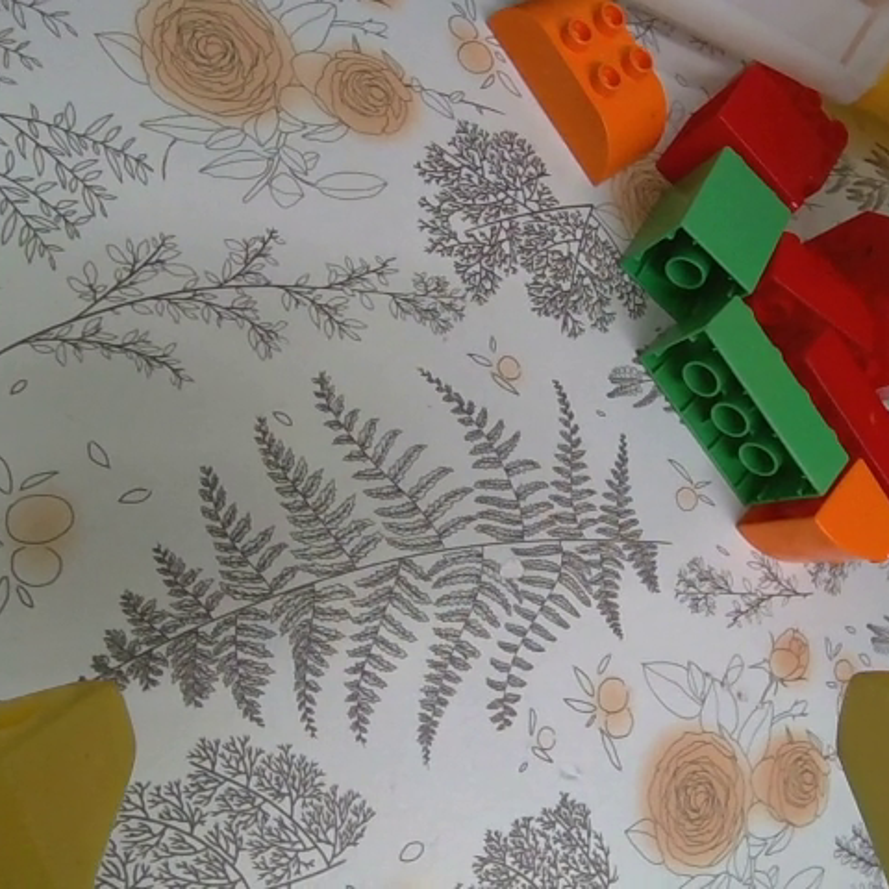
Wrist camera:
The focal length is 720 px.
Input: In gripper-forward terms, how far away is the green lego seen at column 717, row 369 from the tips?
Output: roughly 13.7 centimeters
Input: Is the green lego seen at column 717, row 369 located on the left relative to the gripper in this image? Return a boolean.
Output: false
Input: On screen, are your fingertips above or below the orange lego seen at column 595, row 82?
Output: below
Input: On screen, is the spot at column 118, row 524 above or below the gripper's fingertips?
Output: above
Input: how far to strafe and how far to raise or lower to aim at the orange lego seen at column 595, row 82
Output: 3.6 centimeters right, then 7.6 centimeters up
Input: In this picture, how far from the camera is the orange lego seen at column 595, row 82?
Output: roughly 22.0 centimeters
